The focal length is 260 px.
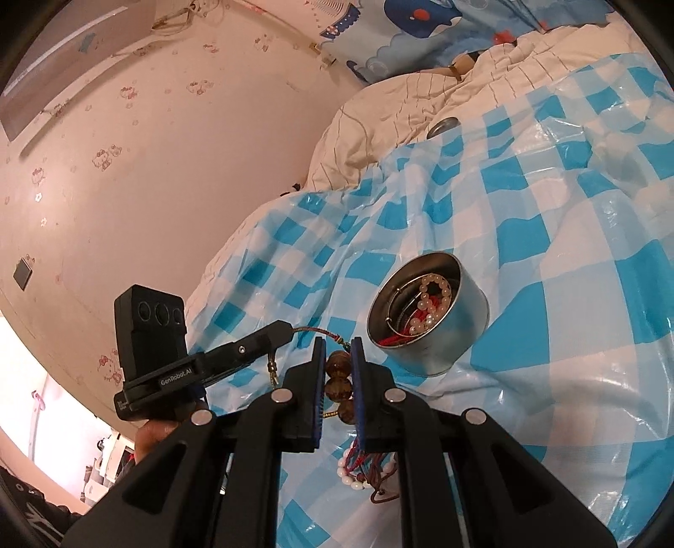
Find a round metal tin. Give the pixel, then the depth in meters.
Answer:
[446, 337], 0.165 meters

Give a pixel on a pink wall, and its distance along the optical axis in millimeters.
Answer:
(147, 147), 666 millimeters

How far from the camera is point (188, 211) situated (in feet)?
2.475

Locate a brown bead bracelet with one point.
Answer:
[339, 379]

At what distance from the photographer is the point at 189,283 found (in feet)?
2.426

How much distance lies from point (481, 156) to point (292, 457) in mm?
482

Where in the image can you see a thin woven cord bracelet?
(332, 334)

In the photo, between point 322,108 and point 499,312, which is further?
point 322,108

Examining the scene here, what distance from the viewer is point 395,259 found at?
1.093 feet

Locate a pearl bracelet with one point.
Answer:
[429,304]

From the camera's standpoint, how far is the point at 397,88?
75.8 cm

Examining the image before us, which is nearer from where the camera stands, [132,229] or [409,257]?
[409,257]

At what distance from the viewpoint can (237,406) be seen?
1.125 ft

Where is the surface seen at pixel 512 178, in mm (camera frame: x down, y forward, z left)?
(-122, 236, -204)

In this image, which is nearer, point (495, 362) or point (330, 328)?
point (495, 362)

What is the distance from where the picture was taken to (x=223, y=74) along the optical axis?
2.734ft

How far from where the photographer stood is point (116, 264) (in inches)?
23.45

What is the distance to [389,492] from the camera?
0.440 feet

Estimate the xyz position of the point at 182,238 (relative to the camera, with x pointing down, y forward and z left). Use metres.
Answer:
(-0.145, 0.736, 0.514)

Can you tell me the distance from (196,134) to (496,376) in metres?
1.115

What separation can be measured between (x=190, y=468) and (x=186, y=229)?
0.874 m

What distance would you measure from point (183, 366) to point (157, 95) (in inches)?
47.10
